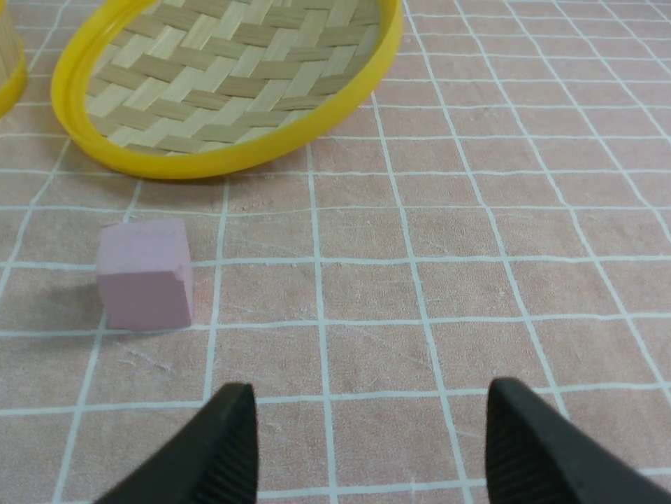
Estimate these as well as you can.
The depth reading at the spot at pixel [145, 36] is 0.44 m.
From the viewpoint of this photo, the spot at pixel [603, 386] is 0.27 m away.
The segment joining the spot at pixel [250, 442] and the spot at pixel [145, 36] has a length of 0.40 m.
